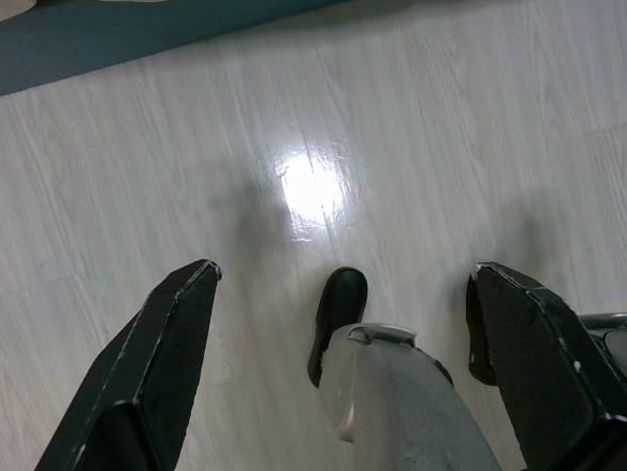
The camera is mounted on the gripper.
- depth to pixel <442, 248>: 26.6 inches
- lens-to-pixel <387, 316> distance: 26.7 inches
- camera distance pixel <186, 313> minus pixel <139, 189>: -21.8 inches
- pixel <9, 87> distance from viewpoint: 22.4 inches
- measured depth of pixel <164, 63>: 24.0 inches
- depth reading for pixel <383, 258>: 26.4 inches
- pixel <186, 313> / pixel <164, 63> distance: 23.9 inches
